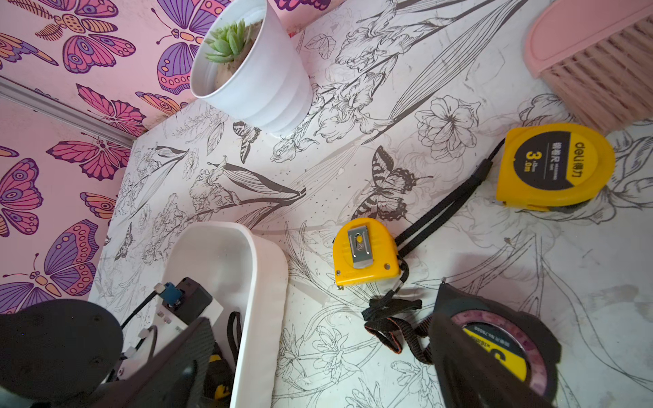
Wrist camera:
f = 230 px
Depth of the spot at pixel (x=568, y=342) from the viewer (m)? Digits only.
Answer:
0.144
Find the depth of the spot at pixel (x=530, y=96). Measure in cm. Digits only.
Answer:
19.0
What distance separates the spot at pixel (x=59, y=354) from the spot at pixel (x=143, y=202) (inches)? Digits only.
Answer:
21.0
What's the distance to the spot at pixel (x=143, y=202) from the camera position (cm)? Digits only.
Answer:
55.0
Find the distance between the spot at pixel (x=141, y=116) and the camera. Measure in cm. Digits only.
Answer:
66.4
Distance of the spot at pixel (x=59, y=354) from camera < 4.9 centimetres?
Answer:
No
